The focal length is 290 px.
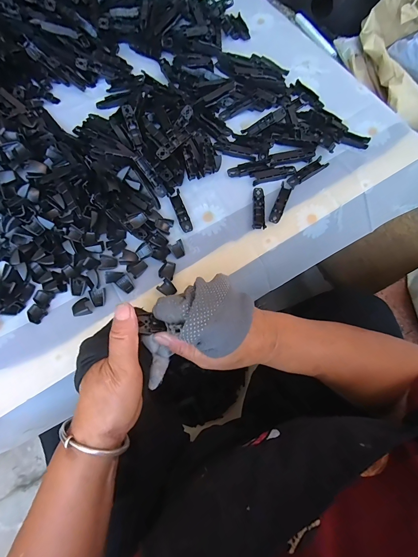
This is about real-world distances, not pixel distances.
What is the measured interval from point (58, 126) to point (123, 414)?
422 millimetres

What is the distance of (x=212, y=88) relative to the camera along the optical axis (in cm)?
43.9

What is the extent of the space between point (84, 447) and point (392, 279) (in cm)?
71.3

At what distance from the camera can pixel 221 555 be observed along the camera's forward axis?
0.18 meters

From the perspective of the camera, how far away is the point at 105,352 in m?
0.23

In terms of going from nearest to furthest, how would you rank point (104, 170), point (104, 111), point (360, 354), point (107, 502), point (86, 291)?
point (107, 502), point (360, 354), point (86, 291), point (104, 170), point (104, 111)

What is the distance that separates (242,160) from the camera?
1.352ft

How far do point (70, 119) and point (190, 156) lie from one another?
201mm

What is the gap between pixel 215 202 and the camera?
39.7 cm

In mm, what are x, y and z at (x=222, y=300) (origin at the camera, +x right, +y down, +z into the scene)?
(13, 20, 260)

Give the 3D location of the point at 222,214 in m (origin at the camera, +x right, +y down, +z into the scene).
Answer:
(0.018, -0.087, 0.389)

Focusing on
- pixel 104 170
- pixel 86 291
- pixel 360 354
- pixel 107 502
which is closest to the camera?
pixel 107 502

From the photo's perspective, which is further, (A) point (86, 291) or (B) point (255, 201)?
(B) point (255, 201)

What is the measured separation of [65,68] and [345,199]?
472mm

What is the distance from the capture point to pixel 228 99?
1.450 ft

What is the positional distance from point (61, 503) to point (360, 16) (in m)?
0.92

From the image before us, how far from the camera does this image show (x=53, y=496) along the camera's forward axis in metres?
0.22

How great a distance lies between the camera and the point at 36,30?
43.3 centimetres

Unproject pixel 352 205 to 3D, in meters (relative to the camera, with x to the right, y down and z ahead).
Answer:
(0.202, -0.103, 0.402)

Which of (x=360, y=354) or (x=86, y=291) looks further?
(x=86, y=291)

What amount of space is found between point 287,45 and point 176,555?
27.17 inches

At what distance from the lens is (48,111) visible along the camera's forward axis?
0.44 metres

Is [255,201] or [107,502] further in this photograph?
[255,201]
